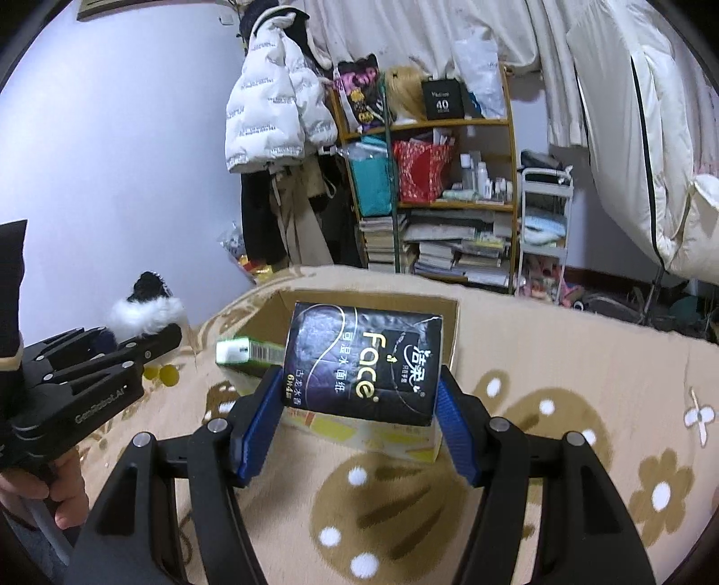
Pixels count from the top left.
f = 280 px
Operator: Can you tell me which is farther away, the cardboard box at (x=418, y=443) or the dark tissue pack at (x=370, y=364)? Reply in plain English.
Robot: The cardboard box is the more distant one.
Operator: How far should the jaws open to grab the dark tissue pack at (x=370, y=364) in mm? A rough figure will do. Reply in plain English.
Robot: That'd be about 44mm.
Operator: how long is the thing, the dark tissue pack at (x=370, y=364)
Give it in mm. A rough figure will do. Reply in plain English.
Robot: 61mm or so.
